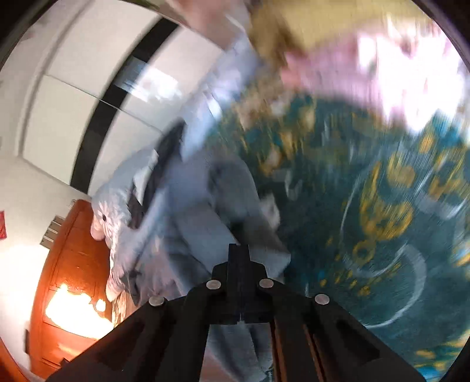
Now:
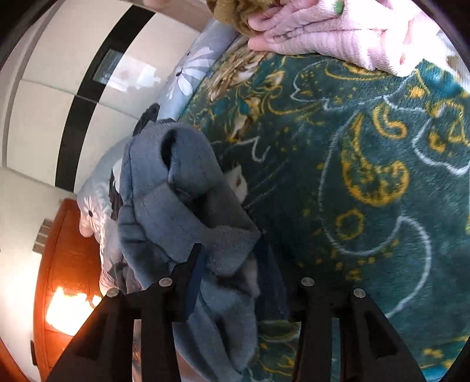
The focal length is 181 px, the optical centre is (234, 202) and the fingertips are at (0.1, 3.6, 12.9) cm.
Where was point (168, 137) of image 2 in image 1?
[214, 168]
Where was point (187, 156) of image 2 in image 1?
[230, 186]
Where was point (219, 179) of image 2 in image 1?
[257, 209]
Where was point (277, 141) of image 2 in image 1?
[309, 177]
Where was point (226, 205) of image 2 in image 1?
[261, 230]
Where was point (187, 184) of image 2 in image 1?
[228, 210]
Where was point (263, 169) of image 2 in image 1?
[295, 201]
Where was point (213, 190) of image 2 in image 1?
[249, 216]
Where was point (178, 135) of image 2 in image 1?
[224, 168]
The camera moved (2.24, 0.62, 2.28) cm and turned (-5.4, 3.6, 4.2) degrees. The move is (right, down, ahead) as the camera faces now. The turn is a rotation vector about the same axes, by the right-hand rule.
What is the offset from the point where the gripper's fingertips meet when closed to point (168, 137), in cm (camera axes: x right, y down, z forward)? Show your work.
Match in image 1: (214, 168)
Lens distortion: too large to triangulate
Depth ≈ 13.5 cm
Right of the camera ≈ -5.4 cm
Down from the camera ≈ -5.3 cm
From the fingertips = (right, down, depth) - fingertips = (-5.4, -5.3, 13.5) - (0.1, 3.6, 12.9) = (-5.5, -8.9, 0.6) cm
Would closing now pinch that exact spot? no
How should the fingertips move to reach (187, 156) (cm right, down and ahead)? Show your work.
Match in image 1: (230, 186)
Lens distortion: too large to triangulate
Depth ≈ 14.1 cm
Right of the camera ≈ -3.8 cm
Down from the camera ≈ -3.8 cm
From the fingertips = (right, down, depth) - fingertips = (-3.8, -3.8, 14.1) - (0.1, 3.6, 12.9) = (-3.9, -7.4, 1.2) cm
Would closing now pinch that exact spot? no
